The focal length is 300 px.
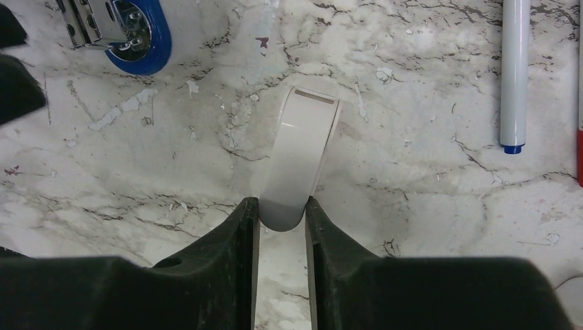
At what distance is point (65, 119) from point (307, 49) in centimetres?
15.6

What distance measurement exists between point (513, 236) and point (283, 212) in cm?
13.2

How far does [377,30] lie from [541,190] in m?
0.119

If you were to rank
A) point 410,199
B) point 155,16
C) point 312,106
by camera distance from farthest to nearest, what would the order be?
point 410,199 > point 155,16 > point 312,106

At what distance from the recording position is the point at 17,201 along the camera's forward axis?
215 mm

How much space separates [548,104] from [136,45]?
0.664 ft

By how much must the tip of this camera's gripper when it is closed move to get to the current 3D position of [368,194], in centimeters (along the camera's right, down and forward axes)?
(4.8, -0.3, 2.0)

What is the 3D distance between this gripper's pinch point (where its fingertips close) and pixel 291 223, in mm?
13

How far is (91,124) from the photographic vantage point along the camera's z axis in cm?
18.2

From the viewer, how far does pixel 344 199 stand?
17.3cm

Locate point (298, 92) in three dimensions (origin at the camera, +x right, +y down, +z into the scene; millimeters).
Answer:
(2, -32, 130)

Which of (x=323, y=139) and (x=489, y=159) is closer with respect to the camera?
(x=323, y=139)

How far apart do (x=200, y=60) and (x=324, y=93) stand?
6.8 cm

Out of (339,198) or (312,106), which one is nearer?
(312,106)

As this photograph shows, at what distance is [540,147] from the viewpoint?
0.146 metres

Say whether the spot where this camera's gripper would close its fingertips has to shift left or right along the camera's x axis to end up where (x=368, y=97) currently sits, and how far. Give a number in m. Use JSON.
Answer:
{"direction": "right", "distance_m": 0.043}

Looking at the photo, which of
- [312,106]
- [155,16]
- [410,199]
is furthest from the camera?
[410,199]

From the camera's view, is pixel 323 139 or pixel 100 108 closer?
pixel 323 139

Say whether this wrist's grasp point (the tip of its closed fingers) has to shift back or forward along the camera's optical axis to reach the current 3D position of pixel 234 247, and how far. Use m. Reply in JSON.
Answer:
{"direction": "back", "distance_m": 0.062}

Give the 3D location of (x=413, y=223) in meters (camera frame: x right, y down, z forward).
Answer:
(0.069, 0.033, 0.172)

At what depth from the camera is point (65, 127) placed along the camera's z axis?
0.186 meters

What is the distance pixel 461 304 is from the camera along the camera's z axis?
3.0 cm

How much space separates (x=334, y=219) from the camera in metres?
0.179

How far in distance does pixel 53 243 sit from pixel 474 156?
0.293 meters

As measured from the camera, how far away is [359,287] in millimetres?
39

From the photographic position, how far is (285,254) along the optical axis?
194 millimetres

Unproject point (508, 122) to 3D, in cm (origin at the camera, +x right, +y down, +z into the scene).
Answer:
(10.0, -2.0, 13.7)
